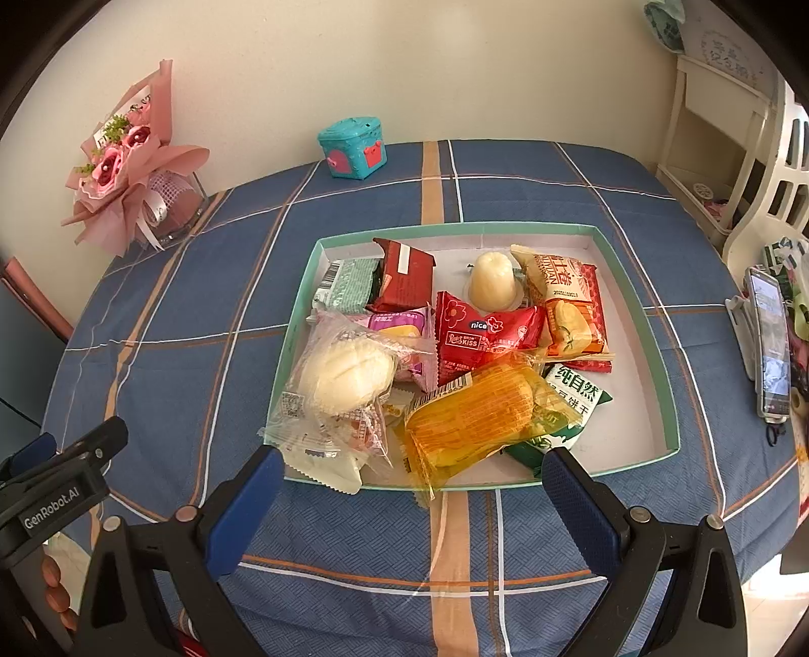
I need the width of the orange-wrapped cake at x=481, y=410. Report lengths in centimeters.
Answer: I'd put it at 4.4 centimeters.
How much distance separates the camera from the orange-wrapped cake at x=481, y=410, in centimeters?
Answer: The depth is 15.3 centimeters.
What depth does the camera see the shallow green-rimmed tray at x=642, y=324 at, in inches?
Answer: About 7.9 inches.
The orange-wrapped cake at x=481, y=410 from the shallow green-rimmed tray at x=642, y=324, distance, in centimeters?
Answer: The distance is about 16.8 centimeters.
